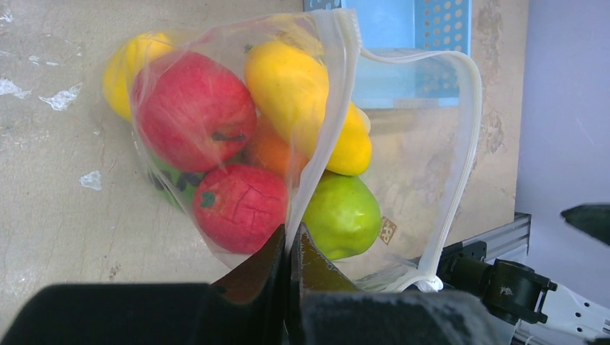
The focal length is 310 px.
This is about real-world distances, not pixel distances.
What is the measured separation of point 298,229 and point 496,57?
0.63m

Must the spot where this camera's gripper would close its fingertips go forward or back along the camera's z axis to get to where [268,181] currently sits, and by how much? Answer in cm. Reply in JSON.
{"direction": "forward", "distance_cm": 5.9}

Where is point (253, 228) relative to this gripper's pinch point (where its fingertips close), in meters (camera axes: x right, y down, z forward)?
(-0.028, 0.010, 0.049)

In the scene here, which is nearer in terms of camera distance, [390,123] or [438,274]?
[390,123]

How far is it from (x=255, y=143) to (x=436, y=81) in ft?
1.01

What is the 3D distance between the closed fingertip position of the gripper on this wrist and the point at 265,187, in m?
0.06

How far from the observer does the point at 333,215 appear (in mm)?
225

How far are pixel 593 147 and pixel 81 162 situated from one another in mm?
837

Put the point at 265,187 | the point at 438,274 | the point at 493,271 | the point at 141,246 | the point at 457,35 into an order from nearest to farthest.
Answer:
the point at 265,187, the point at 141,246, the point at 457,35, the point at 493,271, the point at 438,274

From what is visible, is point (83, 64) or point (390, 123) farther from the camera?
point (390, 123)

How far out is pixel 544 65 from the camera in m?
0.66

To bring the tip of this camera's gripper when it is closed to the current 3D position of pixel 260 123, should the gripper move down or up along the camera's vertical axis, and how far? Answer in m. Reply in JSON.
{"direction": "up", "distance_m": 0.058}

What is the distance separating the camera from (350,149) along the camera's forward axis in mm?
228

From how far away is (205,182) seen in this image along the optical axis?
0.666 feet

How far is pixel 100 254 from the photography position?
276mm

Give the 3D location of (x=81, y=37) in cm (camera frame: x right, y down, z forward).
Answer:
(-18.9, -11.4, 25.2)

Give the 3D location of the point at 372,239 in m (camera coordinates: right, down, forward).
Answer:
(0.049, 0.050, 0.239)

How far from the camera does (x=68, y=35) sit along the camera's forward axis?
9.75 inches

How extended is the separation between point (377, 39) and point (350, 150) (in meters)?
0.26

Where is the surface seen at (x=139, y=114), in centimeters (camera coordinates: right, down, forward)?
(-10.2, -3.6, 18.4)

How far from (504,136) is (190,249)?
631 millimetres

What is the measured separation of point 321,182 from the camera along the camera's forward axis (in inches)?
9.60

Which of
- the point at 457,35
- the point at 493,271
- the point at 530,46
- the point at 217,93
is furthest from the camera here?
the point at 530,46

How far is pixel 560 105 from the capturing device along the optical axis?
25.43 inches

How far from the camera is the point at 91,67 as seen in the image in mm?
258

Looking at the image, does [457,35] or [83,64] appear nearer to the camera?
[83,64]

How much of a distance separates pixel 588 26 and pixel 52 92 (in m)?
0.86
